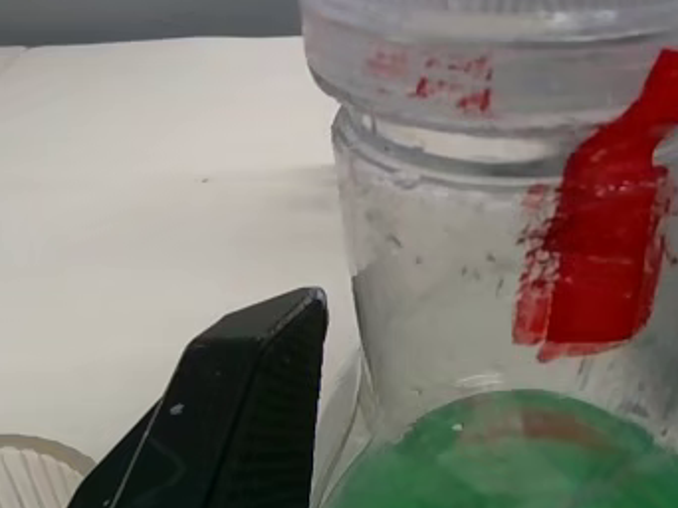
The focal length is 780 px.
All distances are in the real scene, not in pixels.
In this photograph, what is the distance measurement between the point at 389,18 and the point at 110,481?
4.2cm

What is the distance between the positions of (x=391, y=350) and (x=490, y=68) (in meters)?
0.037

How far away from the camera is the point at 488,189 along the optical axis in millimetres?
65

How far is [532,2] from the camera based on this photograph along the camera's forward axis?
5.4 centimetres

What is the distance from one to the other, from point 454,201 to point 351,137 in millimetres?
11

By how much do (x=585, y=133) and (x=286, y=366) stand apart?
39 mm

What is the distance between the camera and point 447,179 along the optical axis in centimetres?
6.6

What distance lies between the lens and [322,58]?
69 mm

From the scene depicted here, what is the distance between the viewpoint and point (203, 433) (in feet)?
0.219

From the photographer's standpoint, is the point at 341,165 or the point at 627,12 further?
the point at 341,165

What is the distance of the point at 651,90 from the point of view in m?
0.058

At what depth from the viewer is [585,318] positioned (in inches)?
2.95

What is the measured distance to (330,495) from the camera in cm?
9.9

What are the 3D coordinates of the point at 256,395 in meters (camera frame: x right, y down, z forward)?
(-0.007, 0.013, 0.072)

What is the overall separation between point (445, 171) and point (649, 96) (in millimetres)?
18

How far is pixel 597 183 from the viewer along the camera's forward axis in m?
0.062

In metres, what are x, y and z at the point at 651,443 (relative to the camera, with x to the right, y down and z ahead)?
(0.034, 0.021, 0.082)

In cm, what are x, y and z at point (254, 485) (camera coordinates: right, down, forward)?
(-0.7, 2.0, 6.9)
